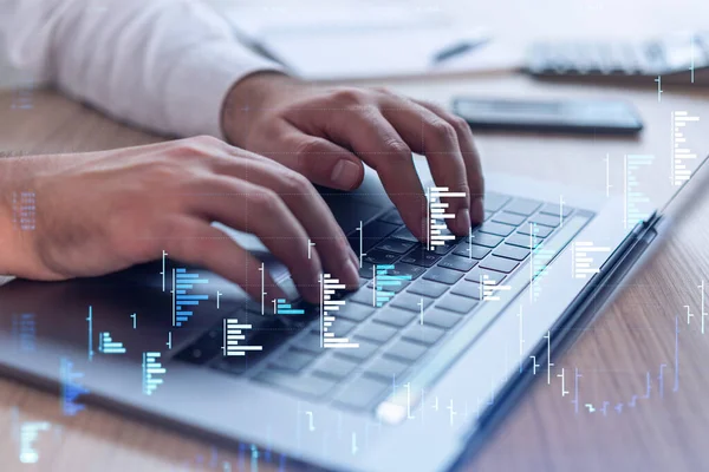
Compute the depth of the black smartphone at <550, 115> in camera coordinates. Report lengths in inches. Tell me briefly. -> Maybe 37.0in.
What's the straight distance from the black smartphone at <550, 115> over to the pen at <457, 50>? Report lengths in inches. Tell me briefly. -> 7.5in or so.
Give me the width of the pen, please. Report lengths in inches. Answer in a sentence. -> That'd be about 0.4in.
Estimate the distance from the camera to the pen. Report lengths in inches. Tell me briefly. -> Close to 43.4in.
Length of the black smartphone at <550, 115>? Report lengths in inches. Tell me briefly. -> Best guess, 6.2in.
